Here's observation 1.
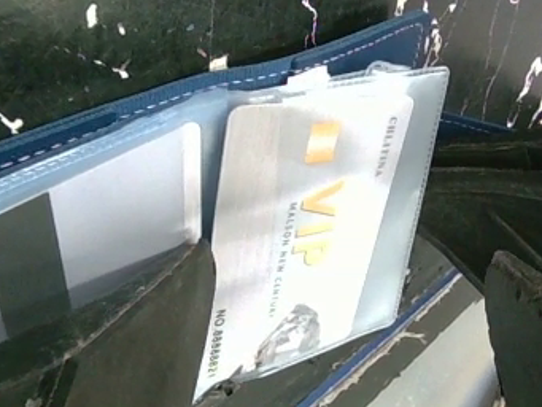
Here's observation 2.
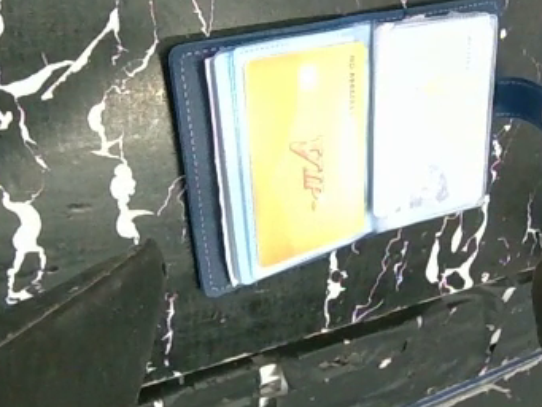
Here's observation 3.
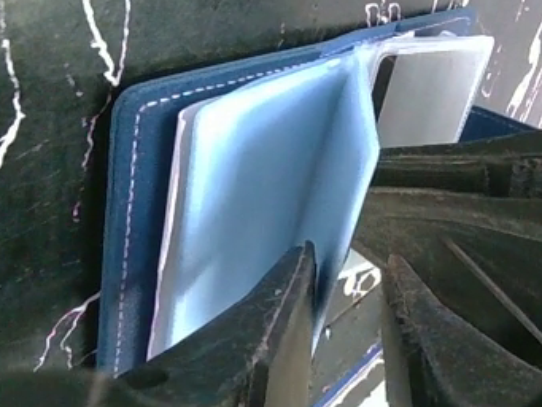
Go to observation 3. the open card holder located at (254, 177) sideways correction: left by 22 millimeters
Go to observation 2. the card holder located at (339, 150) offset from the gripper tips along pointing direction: 93 millimeters
